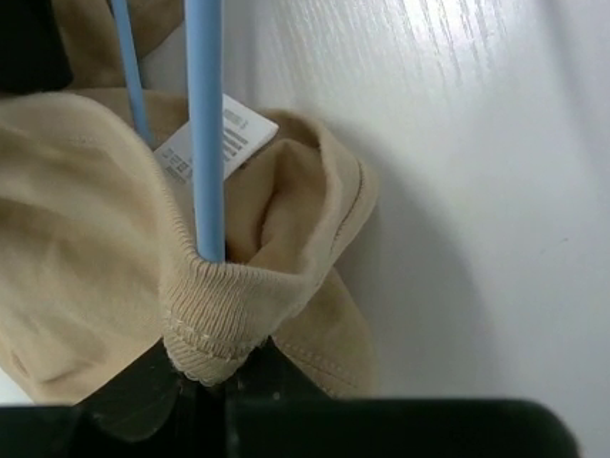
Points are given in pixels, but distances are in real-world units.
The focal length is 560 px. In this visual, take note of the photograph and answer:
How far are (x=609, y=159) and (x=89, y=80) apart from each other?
16.3cm

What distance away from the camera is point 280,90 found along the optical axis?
0.195m

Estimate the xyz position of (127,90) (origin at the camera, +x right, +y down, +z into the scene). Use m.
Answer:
(-0.056, -0.044, 0.173)

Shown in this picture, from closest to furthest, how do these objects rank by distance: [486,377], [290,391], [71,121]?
1. [290,391]
2. [71,121]
3. [486,377]

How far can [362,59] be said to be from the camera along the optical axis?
0.182 m

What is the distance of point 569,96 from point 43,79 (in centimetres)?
14.8

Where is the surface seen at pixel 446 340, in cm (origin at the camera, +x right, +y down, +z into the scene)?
(4.8, 3.8, 19.5)

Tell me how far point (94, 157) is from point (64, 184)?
0.013 meters

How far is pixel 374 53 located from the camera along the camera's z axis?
0.180 meters

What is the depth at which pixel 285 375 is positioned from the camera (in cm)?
9.2

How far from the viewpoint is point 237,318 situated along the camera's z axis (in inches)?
3.73

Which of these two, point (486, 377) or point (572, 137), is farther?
point (486, 377)

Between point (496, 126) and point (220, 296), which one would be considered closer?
point (220, 296)

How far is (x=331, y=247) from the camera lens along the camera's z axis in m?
0.131

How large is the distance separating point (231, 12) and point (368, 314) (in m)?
0.117

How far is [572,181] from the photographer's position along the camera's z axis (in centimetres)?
16.9

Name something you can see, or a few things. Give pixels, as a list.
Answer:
- thin pale-blue wire hanger (204, 73)
- white care label (240, 136)

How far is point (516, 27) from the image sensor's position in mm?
164
